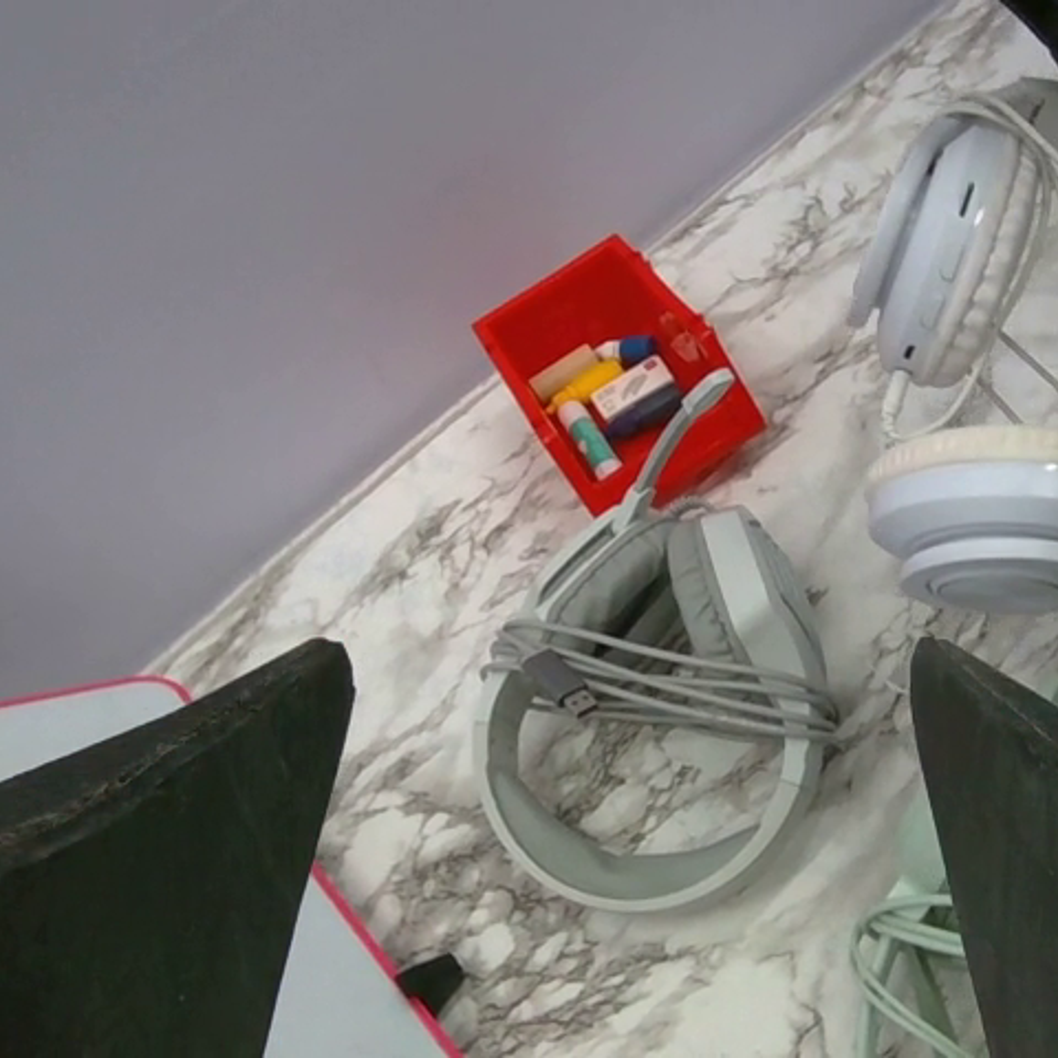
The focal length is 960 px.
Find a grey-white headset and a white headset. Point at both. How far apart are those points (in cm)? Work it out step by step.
Grey-white headset: pixel (662, 629), depth ~ 48.1 cm
White headset: pixel (1012, 508), depth ~ 28.6 cm
Offset in the image plane ~ 12.1 cm
Depth offset = 48.1 - 28.6 = 19.5 cm
Straight-line distance = sqrt(offset in the image plane**2 + depth offset**2) = sqrt(12.1**2 + 19.5**2) = 22.9 cm
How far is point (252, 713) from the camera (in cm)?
11.2
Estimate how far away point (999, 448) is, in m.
0.291
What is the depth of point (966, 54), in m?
0.770
